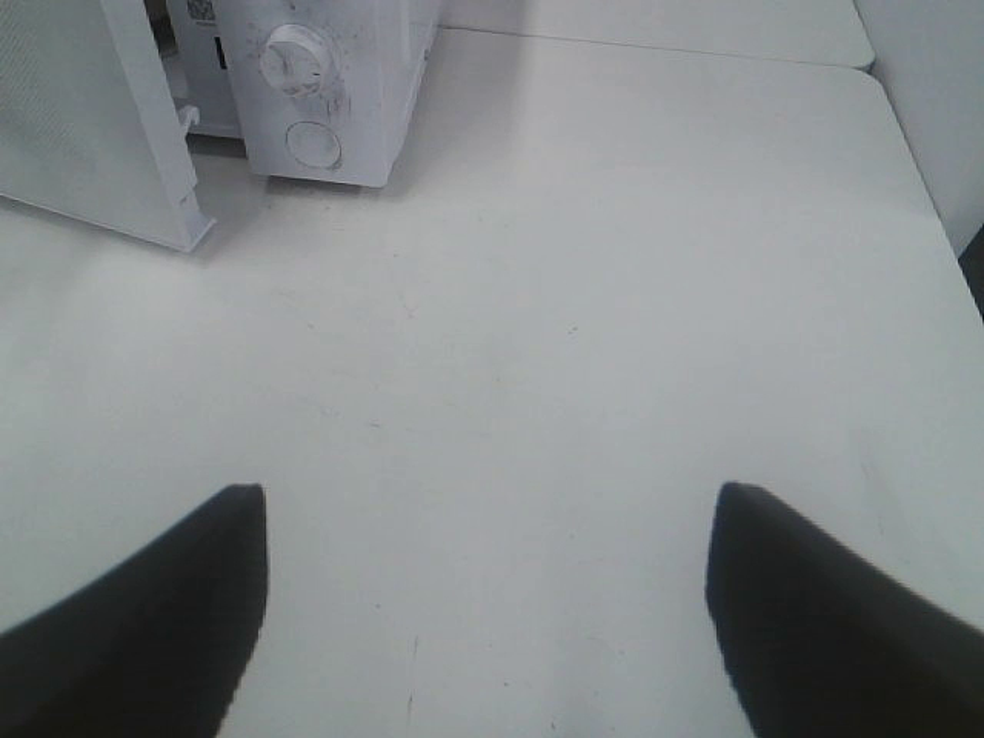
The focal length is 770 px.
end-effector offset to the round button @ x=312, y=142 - left by 0.106 metres, up by 0.014 metres and forward by 0.406 metres
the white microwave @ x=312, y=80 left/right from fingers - left by 0.094 metres
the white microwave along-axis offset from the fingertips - 0.364 metres
